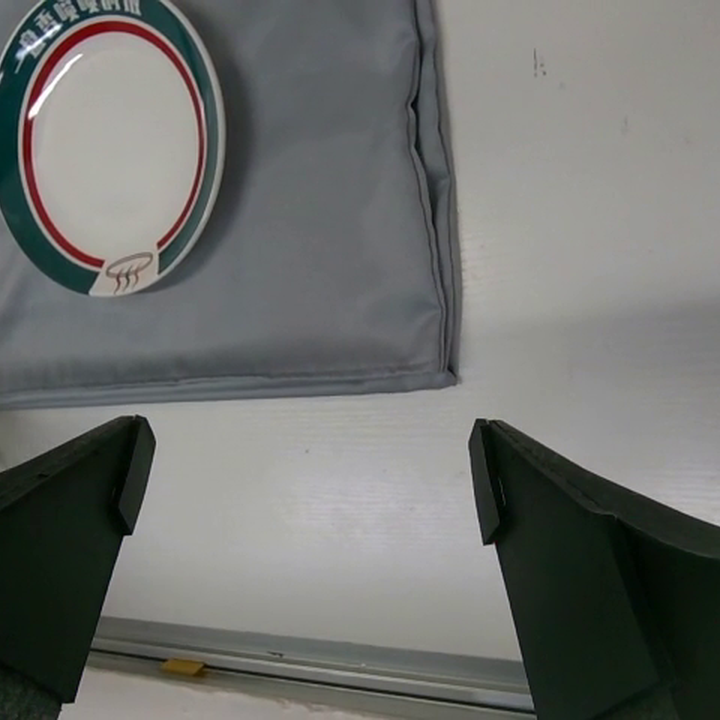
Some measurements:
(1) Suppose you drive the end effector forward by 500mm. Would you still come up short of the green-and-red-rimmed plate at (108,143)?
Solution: No.
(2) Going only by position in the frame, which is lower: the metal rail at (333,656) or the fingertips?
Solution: The metal rail at (333,656).
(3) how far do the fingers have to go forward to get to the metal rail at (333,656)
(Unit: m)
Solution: Around 0.021m.
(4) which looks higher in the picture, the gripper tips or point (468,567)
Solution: The gripper tips.
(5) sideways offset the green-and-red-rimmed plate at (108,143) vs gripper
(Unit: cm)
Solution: Left: 14.8cm.
